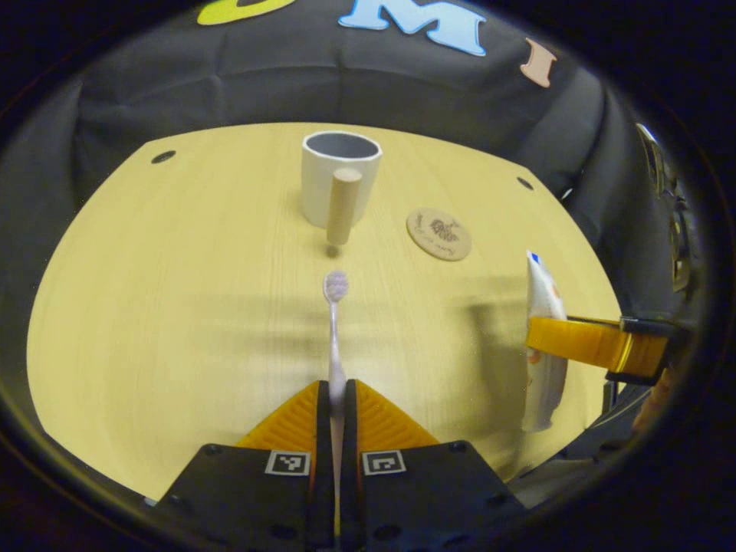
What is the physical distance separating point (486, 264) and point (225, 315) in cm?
31.1

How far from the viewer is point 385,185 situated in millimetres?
350

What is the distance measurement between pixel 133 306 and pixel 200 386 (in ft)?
0.406

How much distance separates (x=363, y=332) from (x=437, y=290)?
3.90 inches

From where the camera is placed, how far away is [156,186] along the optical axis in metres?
0.264

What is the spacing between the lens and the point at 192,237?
223 mm

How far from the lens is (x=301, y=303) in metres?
0.211

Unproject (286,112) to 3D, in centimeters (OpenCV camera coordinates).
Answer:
(-19.5, -50.5, 49.4)

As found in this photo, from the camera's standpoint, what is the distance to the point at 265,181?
30.4 centimetres

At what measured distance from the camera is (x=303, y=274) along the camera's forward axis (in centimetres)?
22.9

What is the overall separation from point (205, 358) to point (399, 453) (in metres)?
0.174

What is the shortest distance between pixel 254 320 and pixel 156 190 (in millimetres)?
318

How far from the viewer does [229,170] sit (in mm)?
309

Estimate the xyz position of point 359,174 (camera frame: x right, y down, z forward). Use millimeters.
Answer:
(-5, -90, 177)

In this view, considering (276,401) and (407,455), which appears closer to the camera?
(407,455)

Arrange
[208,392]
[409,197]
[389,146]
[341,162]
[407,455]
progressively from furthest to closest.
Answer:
1. [389,146]
2. [409,197]
3. [341,162]
4. [208,392]
5. [407,455]

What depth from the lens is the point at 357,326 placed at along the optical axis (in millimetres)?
212

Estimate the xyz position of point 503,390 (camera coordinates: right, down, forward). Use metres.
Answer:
(0.151, 0.134, 0.207)

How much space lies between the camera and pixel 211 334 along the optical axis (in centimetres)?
17.2

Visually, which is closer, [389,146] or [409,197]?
[409,197]

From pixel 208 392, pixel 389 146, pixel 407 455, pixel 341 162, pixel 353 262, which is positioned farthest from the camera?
pixel 389 146

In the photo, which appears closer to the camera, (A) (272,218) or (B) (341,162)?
(B) (341,162)

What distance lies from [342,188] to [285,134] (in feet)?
1.281
